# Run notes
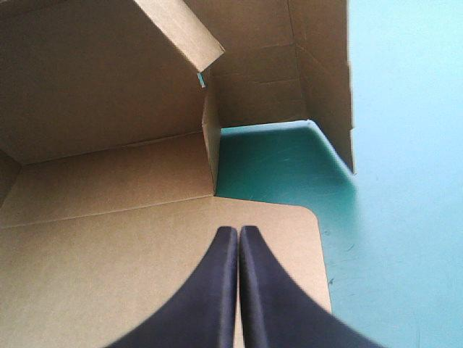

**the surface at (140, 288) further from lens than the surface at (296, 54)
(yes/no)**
no

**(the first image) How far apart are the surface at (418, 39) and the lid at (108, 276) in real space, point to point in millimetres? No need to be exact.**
439 mm

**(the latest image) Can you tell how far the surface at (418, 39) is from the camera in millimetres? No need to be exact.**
445 mm

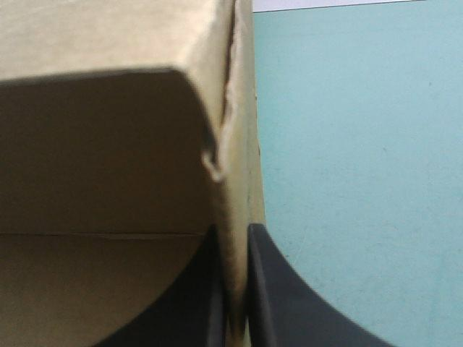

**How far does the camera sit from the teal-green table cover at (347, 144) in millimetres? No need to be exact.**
287 mm

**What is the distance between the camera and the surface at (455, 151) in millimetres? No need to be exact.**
272 mm

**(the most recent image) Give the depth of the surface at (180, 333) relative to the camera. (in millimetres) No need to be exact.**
63 mm

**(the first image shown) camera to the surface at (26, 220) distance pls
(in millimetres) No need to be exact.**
381 mm

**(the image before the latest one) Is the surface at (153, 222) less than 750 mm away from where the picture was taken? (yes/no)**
yes

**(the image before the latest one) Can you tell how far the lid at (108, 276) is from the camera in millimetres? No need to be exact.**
307 mm

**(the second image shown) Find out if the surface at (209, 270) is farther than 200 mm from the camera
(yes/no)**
no

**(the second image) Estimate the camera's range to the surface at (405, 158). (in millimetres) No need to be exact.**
274 mm

